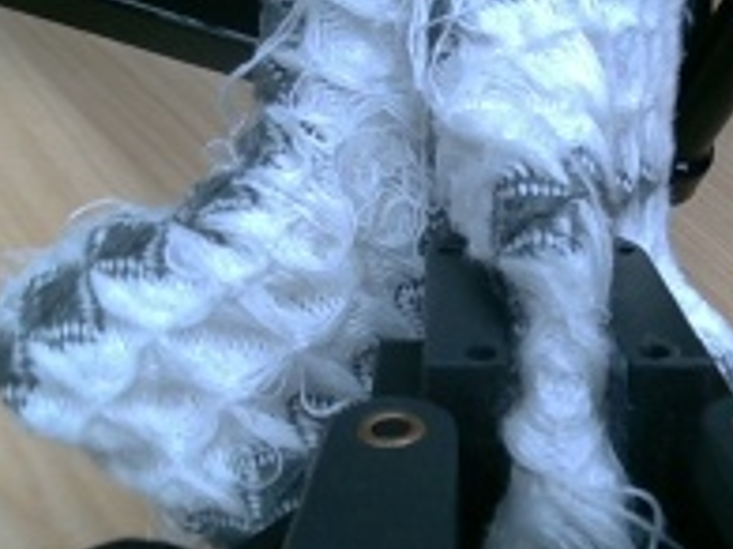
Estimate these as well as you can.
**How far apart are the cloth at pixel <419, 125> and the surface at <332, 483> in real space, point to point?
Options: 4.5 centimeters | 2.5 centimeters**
4.5 centimeters

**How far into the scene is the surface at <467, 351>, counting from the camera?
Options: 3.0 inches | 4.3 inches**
3.0 inches

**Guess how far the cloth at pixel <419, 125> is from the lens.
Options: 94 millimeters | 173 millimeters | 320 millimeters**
94 millimeters

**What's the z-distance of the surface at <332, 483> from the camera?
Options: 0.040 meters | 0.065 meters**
0.065 meters

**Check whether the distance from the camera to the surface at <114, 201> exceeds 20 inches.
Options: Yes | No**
No

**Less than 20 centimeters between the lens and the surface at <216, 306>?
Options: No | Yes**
Yes

